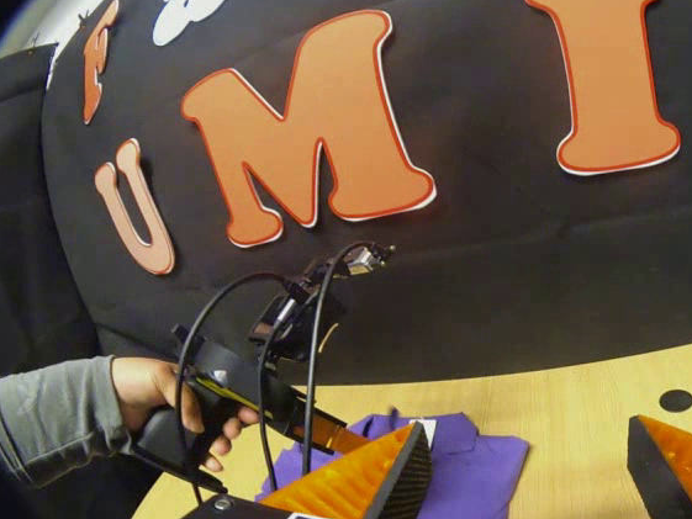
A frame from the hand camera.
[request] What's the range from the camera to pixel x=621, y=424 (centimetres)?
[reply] It's roughly 40.6 cm from the lens.
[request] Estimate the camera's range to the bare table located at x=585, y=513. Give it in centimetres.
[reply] 30.2 cm, roughly.
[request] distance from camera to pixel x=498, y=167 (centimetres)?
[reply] Estimated at 43.7 cm.
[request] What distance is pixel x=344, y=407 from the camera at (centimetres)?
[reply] About 75.2 cm from the camera.
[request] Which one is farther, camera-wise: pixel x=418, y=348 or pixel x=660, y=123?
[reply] It would be pixel x=418, y=348.
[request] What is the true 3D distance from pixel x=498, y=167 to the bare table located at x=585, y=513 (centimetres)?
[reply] Somewhere around 48.7 cm.
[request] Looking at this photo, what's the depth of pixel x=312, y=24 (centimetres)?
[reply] Roughly 42.8 cm from the viewpoint.
